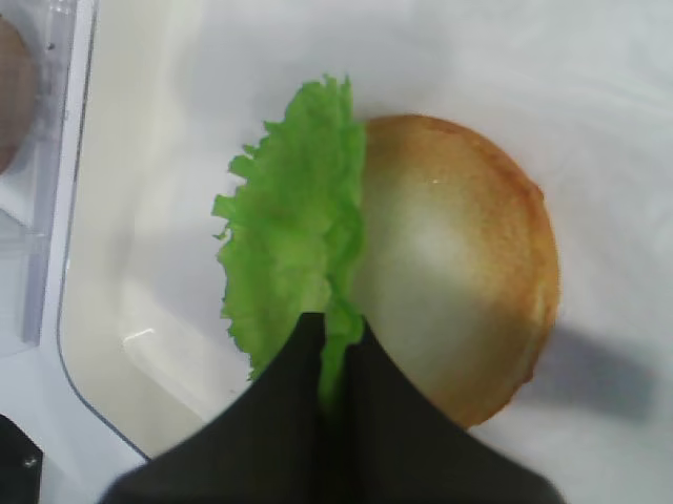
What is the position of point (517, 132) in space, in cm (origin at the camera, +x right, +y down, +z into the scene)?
(4.7, -2.7, 13.7)

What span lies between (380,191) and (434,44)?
4.4 cm

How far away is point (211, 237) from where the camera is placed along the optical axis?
0.665ft

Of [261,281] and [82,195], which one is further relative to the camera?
[82,195]

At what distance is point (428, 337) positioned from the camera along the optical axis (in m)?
0.140

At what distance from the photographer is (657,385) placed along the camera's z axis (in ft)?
0.429

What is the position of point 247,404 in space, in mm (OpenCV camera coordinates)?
(-14, 25, 77)

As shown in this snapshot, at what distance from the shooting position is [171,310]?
0.730 ft

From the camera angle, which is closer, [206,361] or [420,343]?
[420,343]

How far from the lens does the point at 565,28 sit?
12.7 cm

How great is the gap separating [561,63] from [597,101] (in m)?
0.013

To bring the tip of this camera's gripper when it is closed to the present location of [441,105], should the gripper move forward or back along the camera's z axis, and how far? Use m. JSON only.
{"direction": "forward", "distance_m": 0.024}

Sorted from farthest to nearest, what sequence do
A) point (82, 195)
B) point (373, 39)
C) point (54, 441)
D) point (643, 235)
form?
point (54, 441) > point (82, 195) > point (373, 39) > point (643, 235)

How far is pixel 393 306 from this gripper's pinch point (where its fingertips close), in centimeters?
2.7

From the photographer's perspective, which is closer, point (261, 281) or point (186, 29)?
point (261, 281)

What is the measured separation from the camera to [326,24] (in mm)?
160

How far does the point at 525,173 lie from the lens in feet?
0.450

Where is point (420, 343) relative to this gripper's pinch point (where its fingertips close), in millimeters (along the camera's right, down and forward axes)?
(23, 5, 19)

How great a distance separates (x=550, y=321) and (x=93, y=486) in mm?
260

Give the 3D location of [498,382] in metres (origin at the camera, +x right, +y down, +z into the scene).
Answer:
(0.041, 0.038, 0.134)

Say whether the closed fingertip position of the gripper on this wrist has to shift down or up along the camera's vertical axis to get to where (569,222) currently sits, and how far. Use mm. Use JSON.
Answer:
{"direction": "up", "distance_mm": 29}

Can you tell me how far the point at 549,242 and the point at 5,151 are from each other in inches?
9.34

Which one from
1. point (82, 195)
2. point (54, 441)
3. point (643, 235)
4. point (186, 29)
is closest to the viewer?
point (643, 235)

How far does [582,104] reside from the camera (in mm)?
128

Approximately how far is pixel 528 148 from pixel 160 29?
5.66 inches

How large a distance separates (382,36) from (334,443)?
0.113 m

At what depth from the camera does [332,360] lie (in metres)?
0.102
